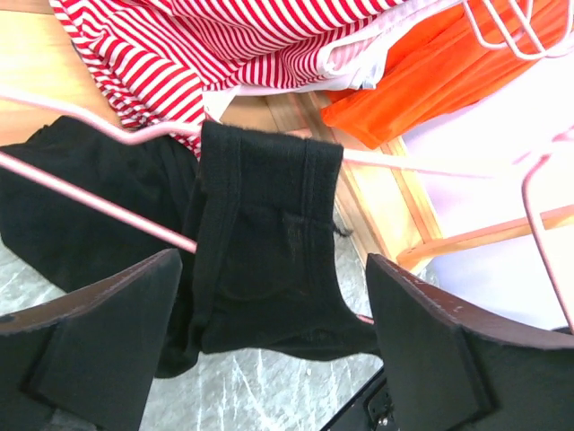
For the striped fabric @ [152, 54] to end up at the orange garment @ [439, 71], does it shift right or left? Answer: right
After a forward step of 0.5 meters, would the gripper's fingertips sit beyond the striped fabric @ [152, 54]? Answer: Yep
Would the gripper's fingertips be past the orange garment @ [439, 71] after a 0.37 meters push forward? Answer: Yep
